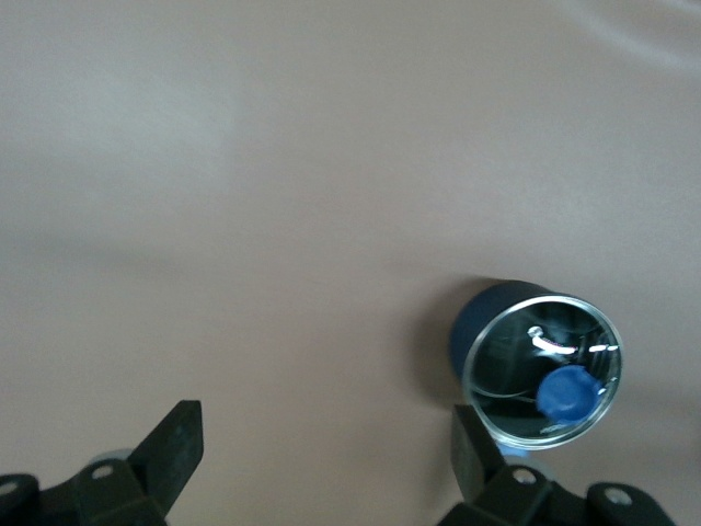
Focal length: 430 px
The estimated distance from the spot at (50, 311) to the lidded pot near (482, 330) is 18.9 inches.
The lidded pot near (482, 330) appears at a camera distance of 16.6 inches.
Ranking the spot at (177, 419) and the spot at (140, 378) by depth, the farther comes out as the spot at (140, 378).
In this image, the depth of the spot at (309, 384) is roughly 20.4 inches.
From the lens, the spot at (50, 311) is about 19.0 inches away.
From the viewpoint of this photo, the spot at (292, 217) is 18.9 inches away.
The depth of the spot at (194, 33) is 17.3 inches.
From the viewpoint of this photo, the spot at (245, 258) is 19.1 inches away.
